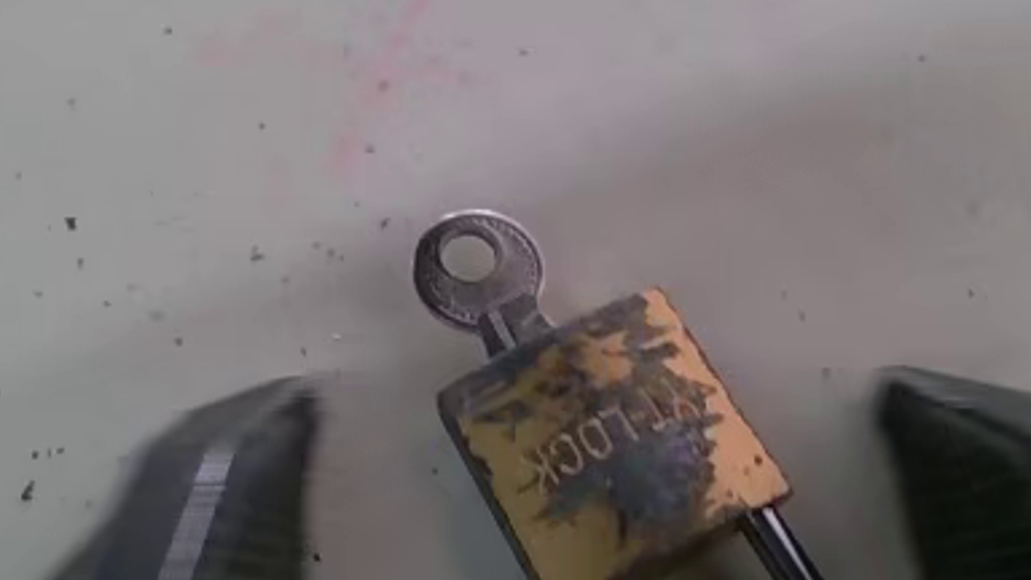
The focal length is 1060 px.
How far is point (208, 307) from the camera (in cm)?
11.0
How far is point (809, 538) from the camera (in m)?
0.098
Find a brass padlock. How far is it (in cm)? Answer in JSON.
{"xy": [602, 436], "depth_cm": 9.5}
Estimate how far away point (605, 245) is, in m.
0.111
